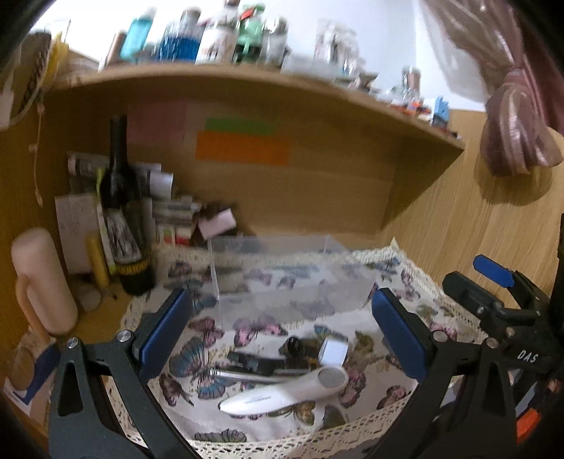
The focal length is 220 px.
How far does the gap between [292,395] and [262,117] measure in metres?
0.477

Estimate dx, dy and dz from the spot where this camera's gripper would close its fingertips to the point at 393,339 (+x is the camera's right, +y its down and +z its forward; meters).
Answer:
(0.050, 0.015, -0.052)

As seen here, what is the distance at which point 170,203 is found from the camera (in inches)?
13.78

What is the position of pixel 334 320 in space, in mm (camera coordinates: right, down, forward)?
(86, 152, 327)

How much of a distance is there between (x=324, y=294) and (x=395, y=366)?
0.162 m

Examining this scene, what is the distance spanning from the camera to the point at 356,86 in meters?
0.238

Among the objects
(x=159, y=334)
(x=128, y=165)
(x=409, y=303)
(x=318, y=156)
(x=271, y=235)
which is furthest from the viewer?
(x=271, y=235)

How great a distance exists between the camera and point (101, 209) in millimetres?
259

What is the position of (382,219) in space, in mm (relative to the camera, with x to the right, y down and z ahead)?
(301, -25, 601)

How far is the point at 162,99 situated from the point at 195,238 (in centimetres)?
30.0

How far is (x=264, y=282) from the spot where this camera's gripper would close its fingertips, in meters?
0.279

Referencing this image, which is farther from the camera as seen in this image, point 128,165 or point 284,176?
point 284,176

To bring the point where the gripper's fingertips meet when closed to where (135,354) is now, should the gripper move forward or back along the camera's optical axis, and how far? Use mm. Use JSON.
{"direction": "back", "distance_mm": 76}

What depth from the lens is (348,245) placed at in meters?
0.607

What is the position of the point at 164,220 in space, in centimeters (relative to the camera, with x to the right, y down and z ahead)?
(-20.2, -1.3, 33.5)

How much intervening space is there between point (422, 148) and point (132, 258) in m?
0.656

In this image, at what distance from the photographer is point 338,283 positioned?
306 mm

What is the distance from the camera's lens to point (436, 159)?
15.67 inches

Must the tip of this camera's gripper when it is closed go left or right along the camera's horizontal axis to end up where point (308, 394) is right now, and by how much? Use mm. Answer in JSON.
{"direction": "right", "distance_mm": 28}

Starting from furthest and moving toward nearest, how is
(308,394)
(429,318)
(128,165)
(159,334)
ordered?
(429,318) > (128,165) > (308,394) > (159,334)

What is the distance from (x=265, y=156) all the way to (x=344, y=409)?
47.0cm

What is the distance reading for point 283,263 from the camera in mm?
469

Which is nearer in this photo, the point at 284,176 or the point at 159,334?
the point at 159,334

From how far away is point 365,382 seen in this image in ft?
0.707

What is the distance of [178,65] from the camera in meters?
0.172

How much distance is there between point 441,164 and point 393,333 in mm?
481

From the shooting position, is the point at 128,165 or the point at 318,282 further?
the point at 318,282
